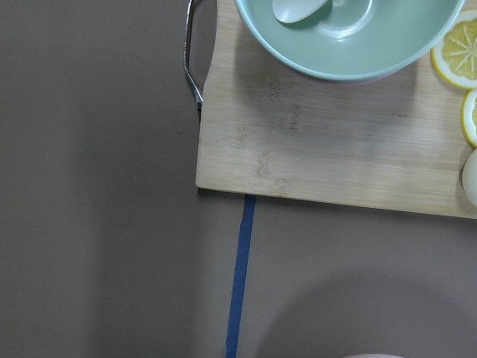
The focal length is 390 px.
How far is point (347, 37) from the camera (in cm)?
27.1
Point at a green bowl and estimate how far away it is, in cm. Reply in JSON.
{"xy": [382, 20], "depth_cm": 26.3}
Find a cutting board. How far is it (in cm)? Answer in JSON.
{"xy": [382, 143], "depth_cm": 29.8}
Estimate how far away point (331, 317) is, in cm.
31.8
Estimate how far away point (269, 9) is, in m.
0.262
